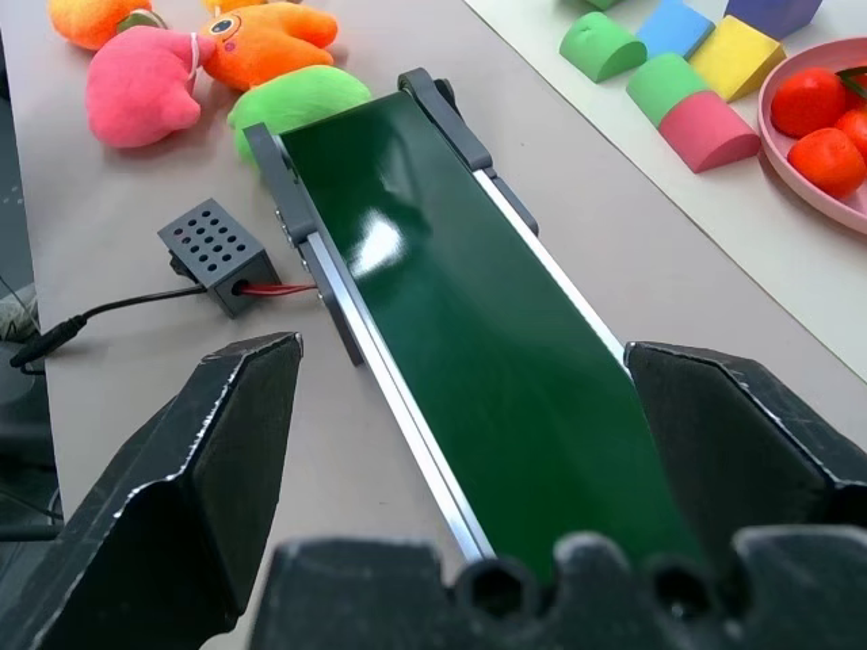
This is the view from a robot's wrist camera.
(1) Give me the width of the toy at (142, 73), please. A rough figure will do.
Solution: 0.08 m
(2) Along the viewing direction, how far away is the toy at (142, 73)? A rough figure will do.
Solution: 0.37 m
